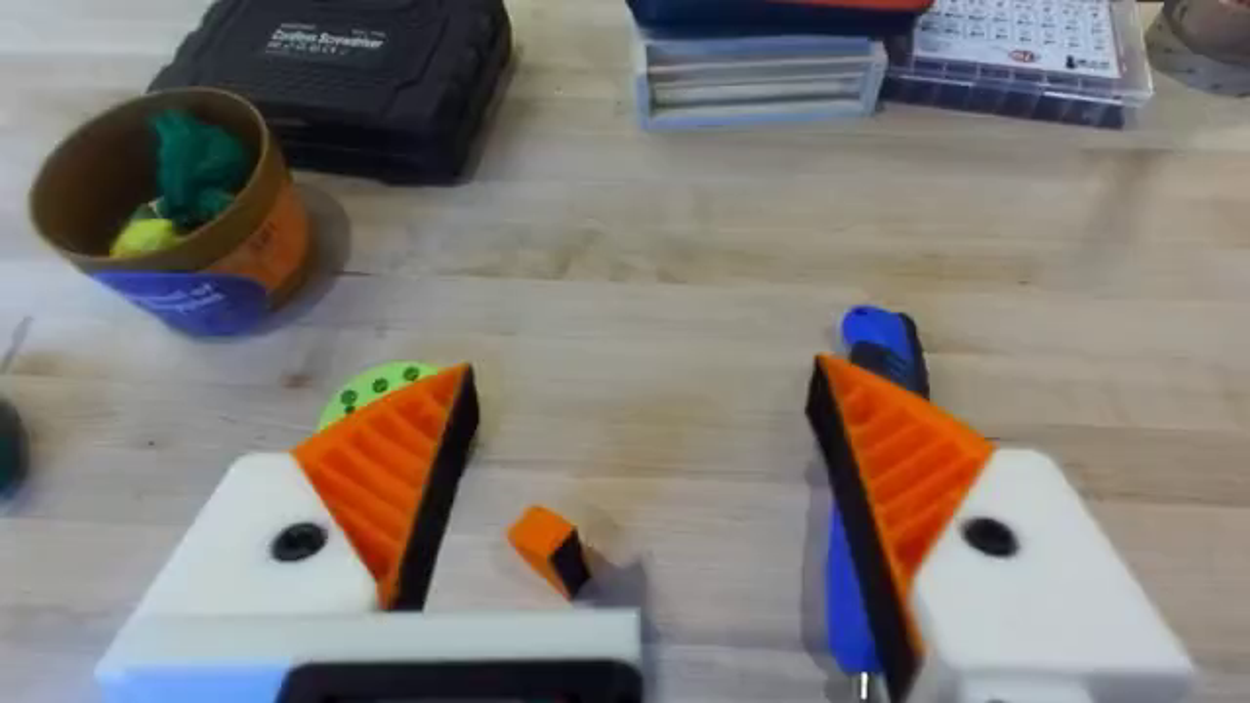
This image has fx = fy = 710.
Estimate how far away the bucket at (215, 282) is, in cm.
42.5
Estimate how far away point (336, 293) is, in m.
0.487
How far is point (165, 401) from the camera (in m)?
0.449
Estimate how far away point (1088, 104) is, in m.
0.528
